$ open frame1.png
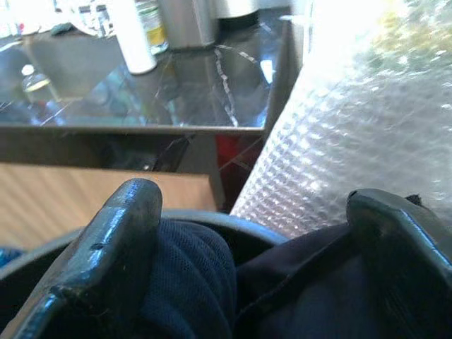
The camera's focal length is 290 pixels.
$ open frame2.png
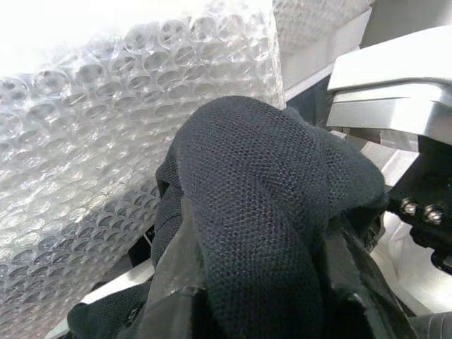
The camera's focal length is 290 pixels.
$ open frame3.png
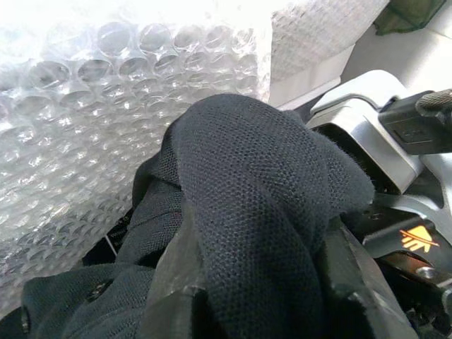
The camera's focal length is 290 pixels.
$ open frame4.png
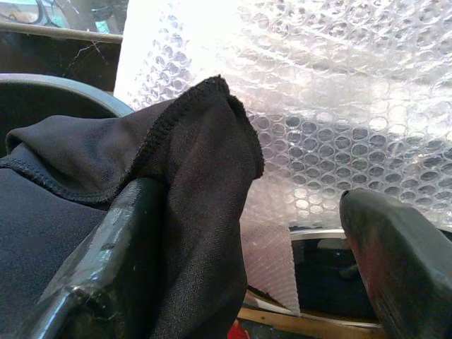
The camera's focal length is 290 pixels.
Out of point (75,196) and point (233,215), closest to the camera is point (233,215).
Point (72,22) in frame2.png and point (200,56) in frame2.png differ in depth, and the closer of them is point (72,22) in frame2.png.
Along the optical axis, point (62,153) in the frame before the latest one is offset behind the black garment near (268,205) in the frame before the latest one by 50 millimeters.
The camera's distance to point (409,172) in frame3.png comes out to 115 millimeters.
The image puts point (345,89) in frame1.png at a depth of 154 millimeters.
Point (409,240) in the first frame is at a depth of 68 millimeters.
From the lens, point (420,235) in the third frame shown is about 106 millimeters away.
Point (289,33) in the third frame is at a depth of 201 millimeters.
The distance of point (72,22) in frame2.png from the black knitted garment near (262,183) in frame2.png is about 69 millimeters.
